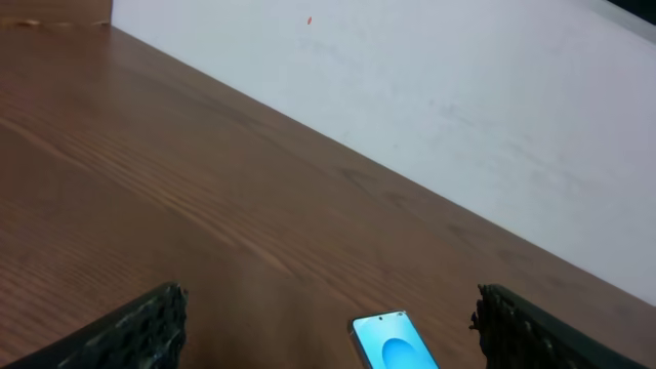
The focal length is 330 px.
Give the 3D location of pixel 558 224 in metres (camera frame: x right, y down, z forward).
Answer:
(0.423, 0.074, 0.614)

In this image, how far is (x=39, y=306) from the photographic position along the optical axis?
0.21 m

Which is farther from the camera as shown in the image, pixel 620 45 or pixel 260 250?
pixel 620 45

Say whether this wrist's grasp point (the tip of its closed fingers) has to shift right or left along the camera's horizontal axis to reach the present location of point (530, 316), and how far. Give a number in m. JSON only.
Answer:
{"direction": "right", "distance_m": 0.044}

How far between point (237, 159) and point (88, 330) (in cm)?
38.2

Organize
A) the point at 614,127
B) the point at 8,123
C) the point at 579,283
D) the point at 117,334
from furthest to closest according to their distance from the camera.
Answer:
the point at 579,283, the point at 614,127, the point at 8,123, the point at 117,334

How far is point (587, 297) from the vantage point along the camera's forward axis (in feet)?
1.80

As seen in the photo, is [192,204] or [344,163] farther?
[344,163]

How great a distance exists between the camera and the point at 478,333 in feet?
1.19

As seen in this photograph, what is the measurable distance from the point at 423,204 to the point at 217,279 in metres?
0.39

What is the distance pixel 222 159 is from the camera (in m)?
0.42

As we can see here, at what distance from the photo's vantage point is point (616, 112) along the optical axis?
51.8 centimetres

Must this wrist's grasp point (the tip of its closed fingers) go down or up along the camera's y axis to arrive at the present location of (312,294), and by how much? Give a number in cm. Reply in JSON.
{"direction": "down", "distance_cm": 6.8}

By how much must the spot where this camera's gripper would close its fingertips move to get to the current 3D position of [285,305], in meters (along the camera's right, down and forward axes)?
(-0.038, 0.071, 0.192)

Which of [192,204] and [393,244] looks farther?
[393,244]

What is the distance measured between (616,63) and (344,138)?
433mm

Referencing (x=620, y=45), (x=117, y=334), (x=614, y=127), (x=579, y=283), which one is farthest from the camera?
(x=579, y=283)

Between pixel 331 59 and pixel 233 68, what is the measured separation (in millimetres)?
186

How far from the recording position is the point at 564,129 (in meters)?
0.54

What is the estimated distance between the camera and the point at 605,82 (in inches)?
19.87

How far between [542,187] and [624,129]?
0.473ft

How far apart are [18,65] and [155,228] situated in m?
0.31

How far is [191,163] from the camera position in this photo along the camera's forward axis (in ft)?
1.28

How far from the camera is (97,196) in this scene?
29.5cm

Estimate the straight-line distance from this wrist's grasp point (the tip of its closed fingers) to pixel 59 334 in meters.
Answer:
0.20

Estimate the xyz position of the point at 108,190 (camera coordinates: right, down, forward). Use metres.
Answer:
(-0.206, 0.005, 0.305)

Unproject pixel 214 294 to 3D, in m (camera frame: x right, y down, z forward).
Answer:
(-0.094, 0.088, 0.268)
